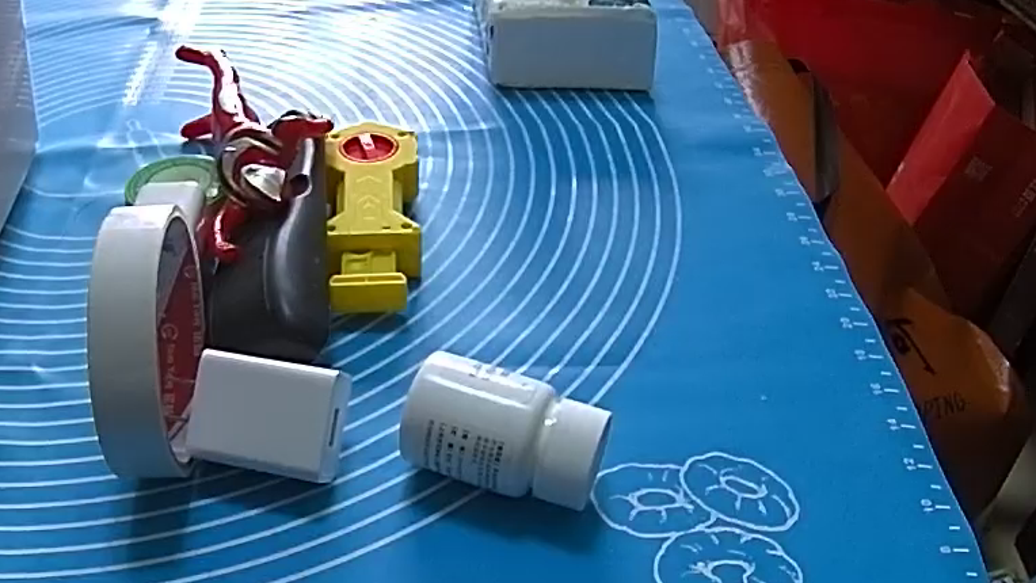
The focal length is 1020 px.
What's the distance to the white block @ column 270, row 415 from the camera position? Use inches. It's about 12.2 inches away.
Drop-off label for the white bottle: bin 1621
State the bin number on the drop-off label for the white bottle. The white bottle should go to bin 1621.
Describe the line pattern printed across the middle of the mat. The blue mat is printed with white concentric circles.
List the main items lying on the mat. Roll of tape, white bottle, white blocky items, yellow toy-like piece, red and silver figure, dark object, green round item
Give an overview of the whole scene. A blue mat with white printed markings holds a loose cluster of small items, including a roll of tape, a red and silver figure and a yellow plastic piece. A white bottle lies on its side near the front, and a white box sits at the back. Red and orange-brown materials are piled beyond the right edge of the mat.
